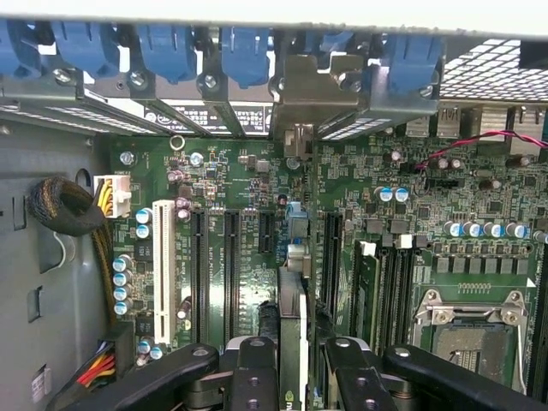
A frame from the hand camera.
In camera coordinates, the motherboard seen at [241, 171] has a depth of twenty-one centimetres.
The photo places the gpu seen at [291, 312] at a depth of fourteen centimetres.
The point at [229, 98] is at a depth of ten centimetres.
